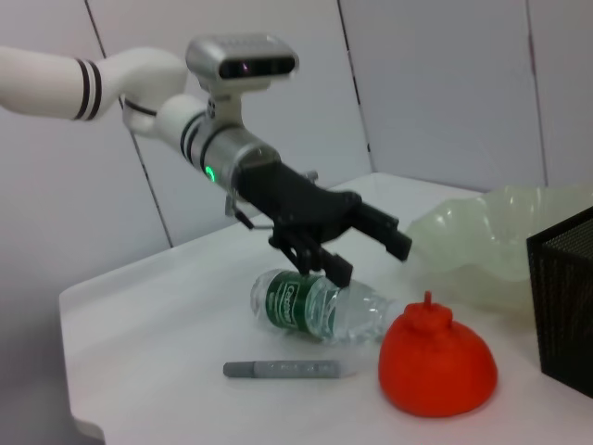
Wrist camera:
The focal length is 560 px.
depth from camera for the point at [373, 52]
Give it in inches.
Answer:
It's 37.0 in away.
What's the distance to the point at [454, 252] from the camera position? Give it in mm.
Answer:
It's about 616 mm away.
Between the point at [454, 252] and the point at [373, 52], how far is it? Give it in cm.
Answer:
Estimated: 45.7 cm.
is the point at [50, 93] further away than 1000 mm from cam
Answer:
no
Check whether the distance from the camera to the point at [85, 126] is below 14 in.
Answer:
no
